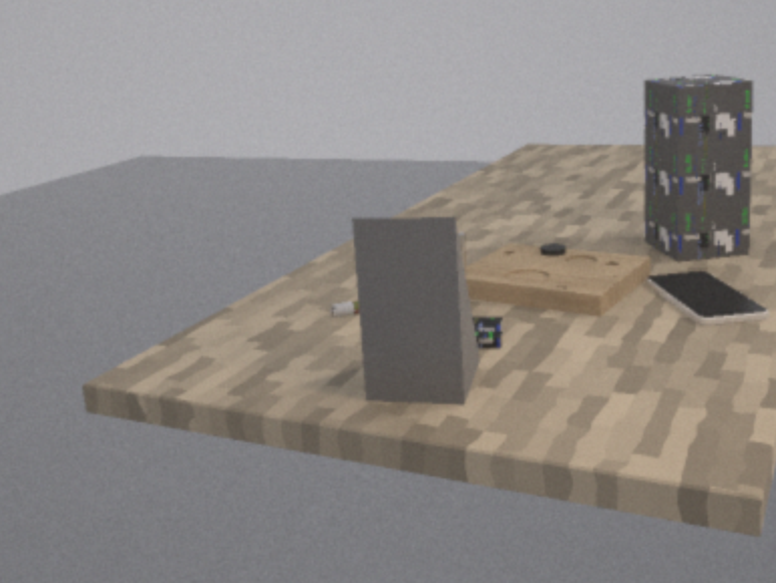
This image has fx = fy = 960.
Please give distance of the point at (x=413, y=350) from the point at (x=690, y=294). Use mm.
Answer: 365 mm
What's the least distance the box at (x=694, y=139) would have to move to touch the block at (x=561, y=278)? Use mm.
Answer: 64 mm
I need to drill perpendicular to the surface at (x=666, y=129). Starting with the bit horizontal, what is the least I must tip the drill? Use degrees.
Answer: 0°
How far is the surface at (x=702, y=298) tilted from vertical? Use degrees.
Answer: 90°
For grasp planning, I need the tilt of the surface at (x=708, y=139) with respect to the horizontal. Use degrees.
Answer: 90°
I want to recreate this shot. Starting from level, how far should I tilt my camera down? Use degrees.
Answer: 18°
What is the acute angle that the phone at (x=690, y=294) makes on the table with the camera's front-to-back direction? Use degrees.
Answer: 6°
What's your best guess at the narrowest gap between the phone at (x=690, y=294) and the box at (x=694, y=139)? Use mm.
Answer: 62 mm
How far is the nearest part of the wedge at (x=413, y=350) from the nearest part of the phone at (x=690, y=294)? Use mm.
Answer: 226 mm
